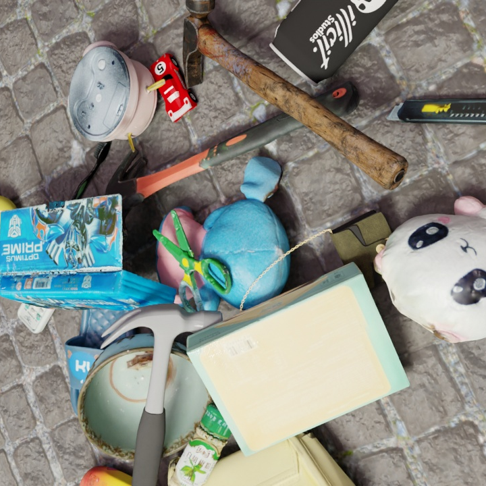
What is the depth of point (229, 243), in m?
0.683
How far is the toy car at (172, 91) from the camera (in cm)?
79.2
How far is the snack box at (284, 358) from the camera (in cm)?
64.8
